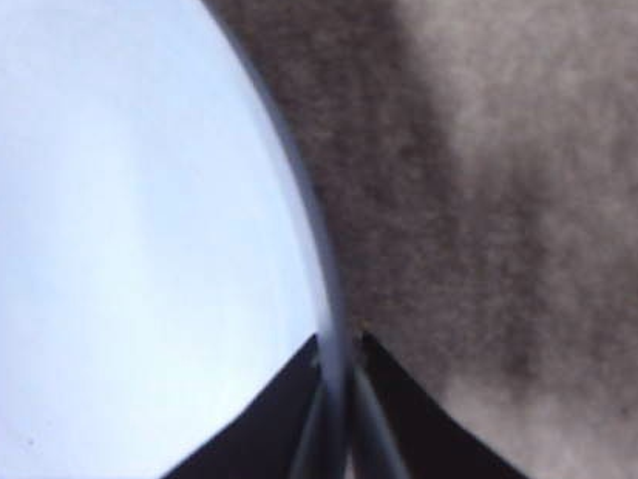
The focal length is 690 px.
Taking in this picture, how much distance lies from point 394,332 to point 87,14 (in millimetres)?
95

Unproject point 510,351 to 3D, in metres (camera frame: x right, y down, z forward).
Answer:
(0.035, 0.020, 0.127)

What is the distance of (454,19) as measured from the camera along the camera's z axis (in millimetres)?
123

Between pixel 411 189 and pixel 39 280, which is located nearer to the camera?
pixel 411 189

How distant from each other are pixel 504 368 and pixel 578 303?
0.062ft

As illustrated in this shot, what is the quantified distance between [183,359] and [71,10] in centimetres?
8.2

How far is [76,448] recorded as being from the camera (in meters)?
0.184

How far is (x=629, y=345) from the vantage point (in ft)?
0.379

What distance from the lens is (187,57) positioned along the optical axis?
0.461ft

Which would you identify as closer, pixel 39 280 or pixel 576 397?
pixel 576 397

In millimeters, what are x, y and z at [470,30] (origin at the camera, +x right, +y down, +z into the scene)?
(27, -37, 121)

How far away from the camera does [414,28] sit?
12.7 cm

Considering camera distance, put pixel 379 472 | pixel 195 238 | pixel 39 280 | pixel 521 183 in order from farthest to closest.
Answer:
1. pixel 39 280
2. pixel 195 238
3. pixel 521 183
4. pixel 379 472

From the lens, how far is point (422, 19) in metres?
0.126

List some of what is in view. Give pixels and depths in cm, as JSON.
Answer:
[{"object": "plate", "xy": [67, 204], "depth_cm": 17.4}]

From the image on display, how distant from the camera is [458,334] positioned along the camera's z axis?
13.2 centimetres

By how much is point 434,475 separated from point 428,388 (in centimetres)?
5.5

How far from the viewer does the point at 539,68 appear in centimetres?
11.6
